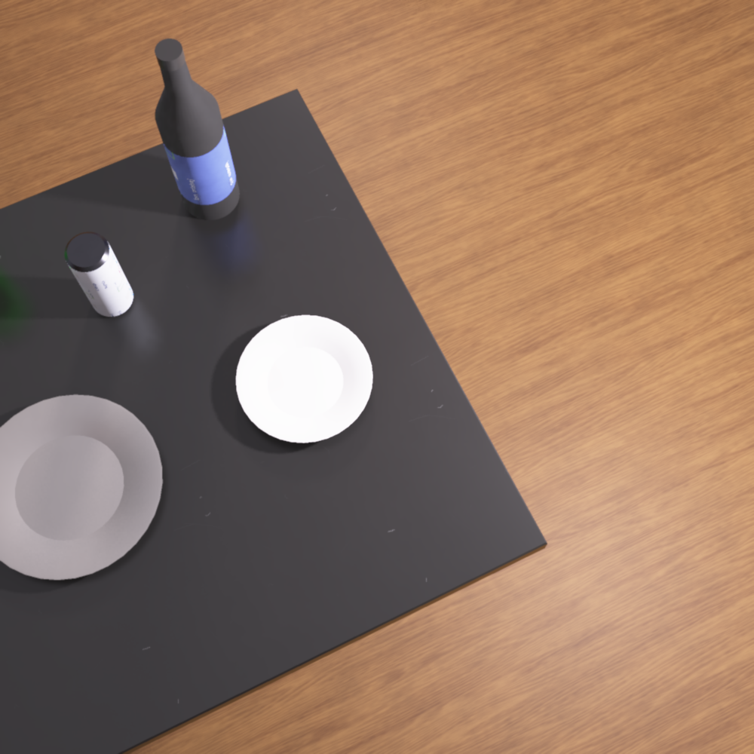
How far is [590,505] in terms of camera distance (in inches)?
77.93

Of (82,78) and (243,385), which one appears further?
(82,78)

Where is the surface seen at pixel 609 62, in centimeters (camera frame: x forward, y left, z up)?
(233.6, -50.4, 68.0)

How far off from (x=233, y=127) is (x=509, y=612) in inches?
38.31

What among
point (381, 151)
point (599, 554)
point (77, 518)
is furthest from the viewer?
point (381, 151)

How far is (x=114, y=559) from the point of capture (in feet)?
4.10

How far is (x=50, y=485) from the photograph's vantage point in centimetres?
129.4

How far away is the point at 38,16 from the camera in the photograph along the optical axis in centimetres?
239.7

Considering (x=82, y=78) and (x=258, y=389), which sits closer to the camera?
(x=258, y=389)

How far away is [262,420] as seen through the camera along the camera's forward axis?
130.8cm

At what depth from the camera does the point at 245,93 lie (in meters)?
2.32

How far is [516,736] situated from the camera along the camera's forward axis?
1835 mm

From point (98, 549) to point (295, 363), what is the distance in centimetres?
32.5

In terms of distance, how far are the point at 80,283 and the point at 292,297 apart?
0.26 m

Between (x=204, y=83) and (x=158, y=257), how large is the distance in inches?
40.89

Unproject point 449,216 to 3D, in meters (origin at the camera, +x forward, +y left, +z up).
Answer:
(2.202, -0.148, 0.327)

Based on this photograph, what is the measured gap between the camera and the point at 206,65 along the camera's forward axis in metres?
2.34

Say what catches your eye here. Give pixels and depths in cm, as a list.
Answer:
- bottle (194, 138): 125.5 cm
